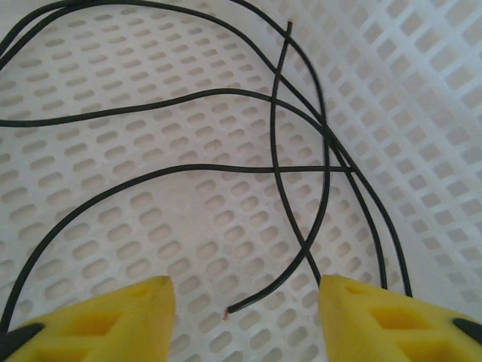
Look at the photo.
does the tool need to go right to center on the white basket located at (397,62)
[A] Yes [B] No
A

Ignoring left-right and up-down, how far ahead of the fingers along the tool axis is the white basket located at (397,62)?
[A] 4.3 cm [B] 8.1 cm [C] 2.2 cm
B

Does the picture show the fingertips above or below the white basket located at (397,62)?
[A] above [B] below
B

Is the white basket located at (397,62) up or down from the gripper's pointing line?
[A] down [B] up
B

